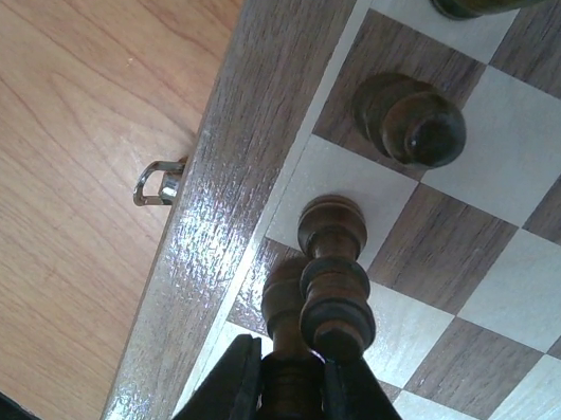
| Euclidean distance point (x=450, y=214) to point (x=351, y=61) (m) | 0.046 |
| depth to point (x=450, y=214) (m) | 0.105 |
| distance between point (x=57, y=13) and point (x=295, y=340) (m) | 0.111 |
| further back: point (x=124, y=358) or point (x=295, y=340) | point (x=124, y=358) |
| distant one of point (x=112, y=90), point (x=351, y=61) | point (x=112, y=90) |
